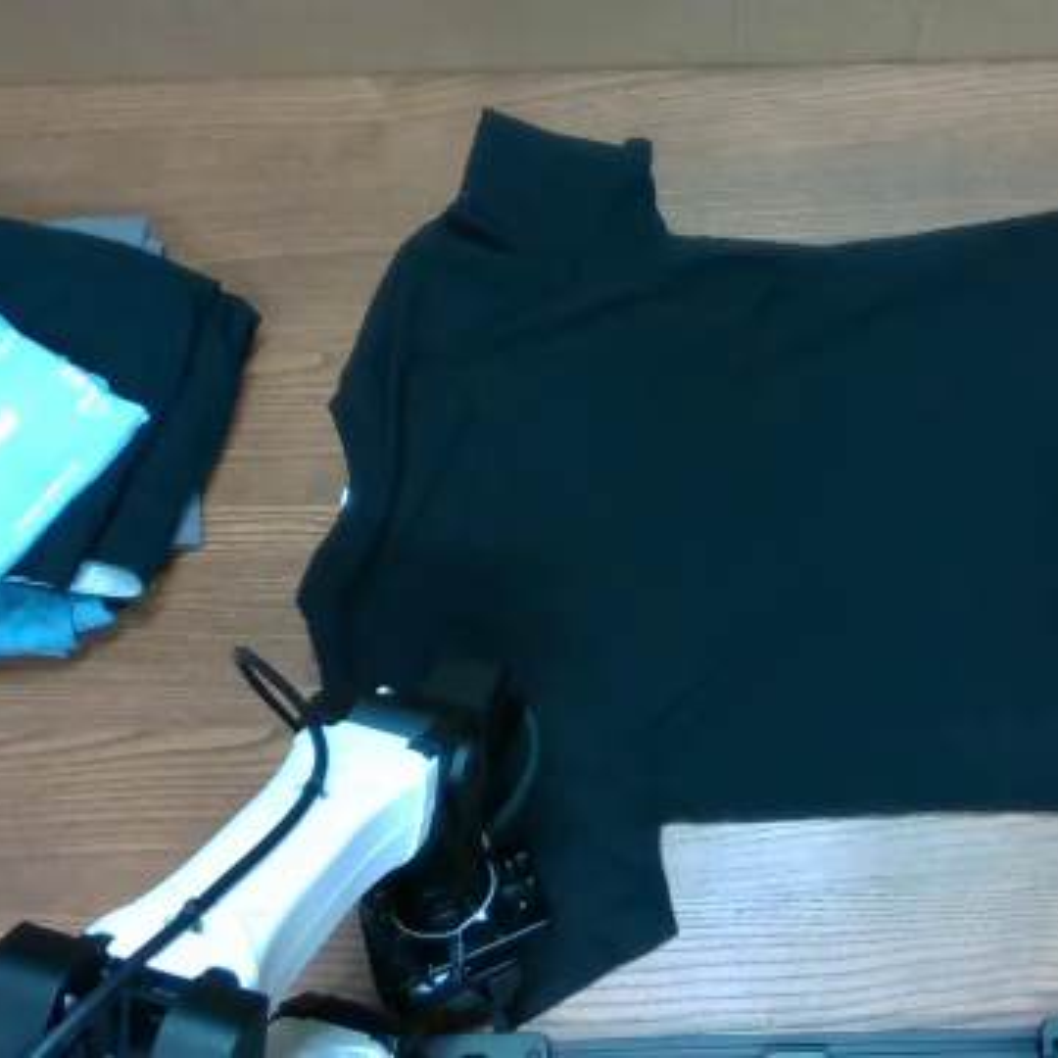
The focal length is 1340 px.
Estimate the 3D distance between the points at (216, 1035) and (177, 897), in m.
0.07
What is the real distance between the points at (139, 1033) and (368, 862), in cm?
12.7
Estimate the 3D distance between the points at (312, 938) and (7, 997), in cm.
12.1
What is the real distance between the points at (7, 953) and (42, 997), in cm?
2.0
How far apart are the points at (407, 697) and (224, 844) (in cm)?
14.1
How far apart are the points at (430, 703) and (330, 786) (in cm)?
8.7
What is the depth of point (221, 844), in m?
0.52
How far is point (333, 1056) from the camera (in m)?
0.63
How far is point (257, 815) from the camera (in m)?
0.54
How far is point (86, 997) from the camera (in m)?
0.46
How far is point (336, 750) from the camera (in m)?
0.59
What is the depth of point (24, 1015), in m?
0.43
